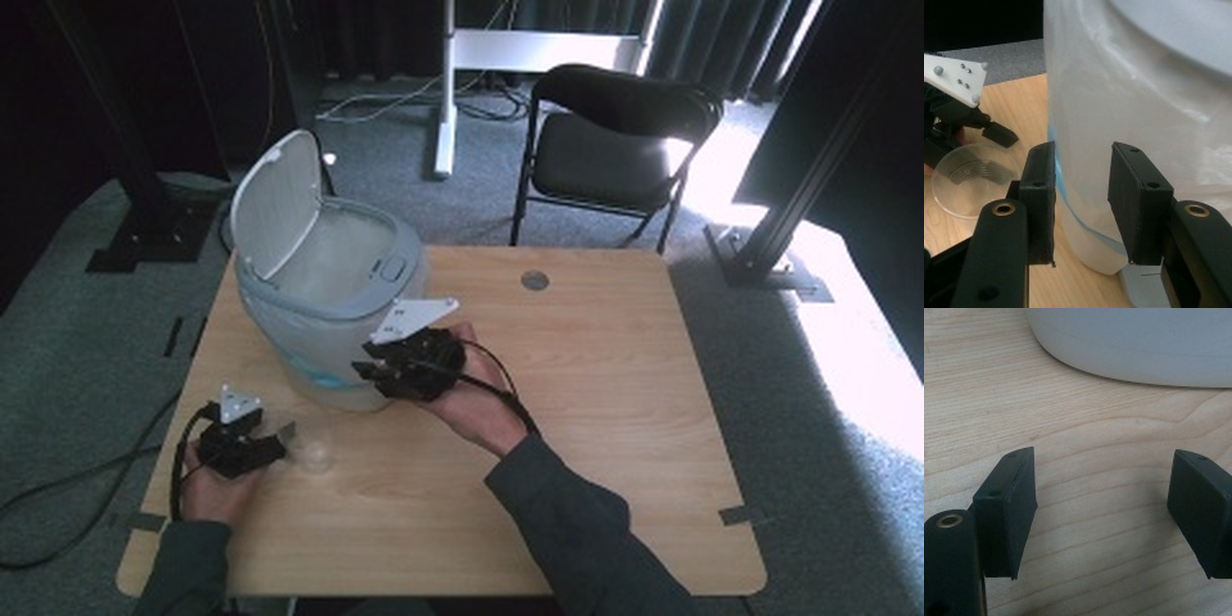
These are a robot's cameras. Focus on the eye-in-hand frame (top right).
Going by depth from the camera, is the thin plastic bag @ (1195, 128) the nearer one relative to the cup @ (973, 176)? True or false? True.
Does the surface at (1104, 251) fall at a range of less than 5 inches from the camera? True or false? False.
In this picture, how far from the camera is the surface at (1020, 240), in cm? Depth: 6.0 centimeters.
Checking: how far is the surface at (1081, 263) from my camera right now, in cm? Around 28.1 centimeters.
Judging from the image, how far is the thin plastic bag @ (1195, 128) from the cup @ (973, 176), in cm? Roughly 22.7 centimeters in a straight line.
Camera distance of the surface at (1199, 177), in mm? Its depth is about 98 millimeters.
